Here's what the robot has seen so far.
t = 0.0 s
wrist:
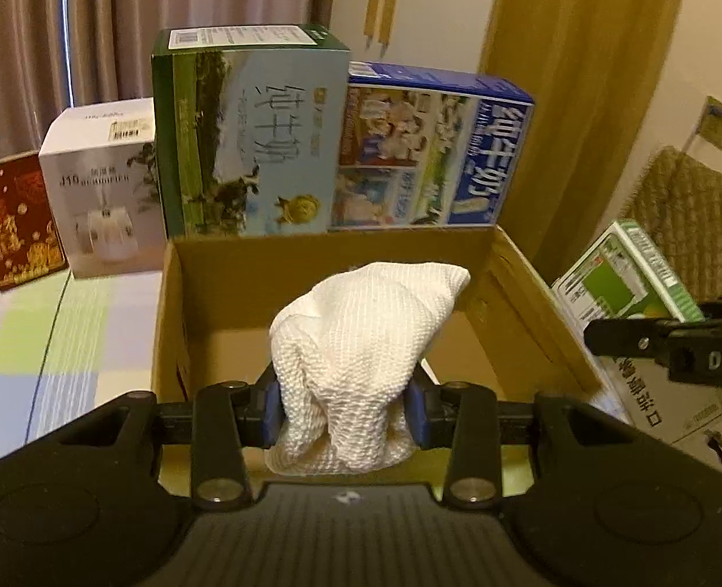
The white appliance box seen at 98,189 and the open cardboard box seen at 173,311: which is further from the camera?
The white appliance box.

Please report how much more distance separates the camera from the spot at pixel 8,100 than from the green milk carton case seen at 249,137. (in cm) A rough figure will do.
51 centimeters.

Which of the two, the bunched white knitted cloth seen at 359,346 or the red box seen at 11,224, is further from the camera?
The red box.

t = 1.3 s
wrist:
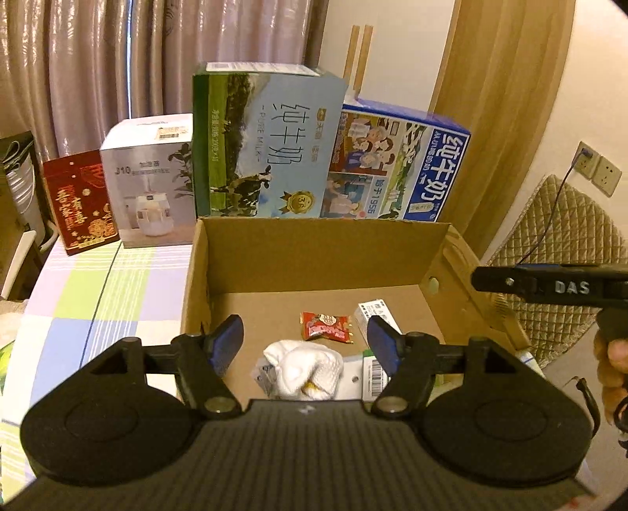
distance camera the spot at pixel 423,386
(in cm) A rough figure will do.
7 centimeters.

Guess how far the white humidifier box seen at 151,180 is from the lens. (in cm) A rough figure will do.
36 centimeters.

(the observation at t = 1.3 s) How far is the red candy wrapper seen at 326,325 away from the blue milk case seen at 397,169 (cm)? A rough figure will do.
31 centimeters.

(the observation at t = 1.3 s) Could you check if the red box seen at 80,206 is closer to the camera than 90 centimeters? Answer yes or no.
Yes.

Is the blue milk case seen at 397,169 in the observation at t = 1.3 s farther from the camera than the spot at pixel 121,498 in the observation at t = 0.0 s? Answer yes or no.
Yes.

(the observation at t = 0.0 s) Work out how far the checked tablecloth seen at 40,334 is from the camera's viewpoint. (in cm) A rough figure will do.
39 centimeters.

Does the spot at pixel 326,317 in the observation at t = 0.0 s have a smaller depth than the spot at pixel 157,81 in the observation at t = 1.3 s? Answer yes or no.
Yes.

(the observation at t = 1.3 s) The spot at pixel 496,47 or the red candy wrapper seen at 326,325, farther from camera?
The spot at pixel 496,47.

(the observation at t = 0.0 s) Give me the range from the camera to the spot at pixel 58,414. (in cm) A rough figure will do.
34 centimeters.

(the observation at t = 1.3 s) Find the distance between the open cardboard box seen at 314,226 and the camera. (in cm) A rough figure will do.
34 centimeters.

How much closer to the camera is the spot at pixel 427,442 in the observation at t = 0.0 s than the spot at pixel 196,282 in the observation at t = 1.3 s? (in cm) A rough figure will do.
15 centimeters.

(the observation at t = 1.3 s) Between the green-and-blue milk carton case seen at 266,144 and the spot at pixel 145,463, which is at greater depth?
The green-and-blue milk carton case seen at 266,144.

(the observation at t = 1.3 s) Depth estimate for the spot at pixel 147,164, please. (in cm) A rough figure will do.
34 centimeters.

